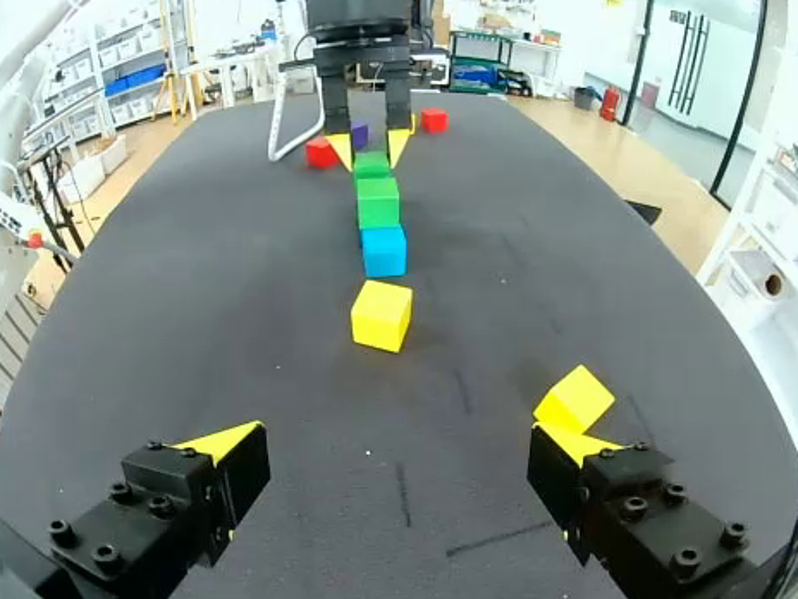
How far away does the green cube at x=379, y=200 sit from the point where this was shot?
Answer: Around 25.5 cm.
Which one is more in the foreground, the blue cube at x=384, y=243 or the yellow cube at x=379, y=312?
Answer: The yellow cube.
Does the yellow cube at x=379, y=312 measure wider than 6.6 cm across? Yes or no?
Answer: No.
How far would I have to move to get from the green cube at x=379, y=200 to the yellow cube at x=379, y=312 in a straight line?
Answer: Around 8.9 cm.
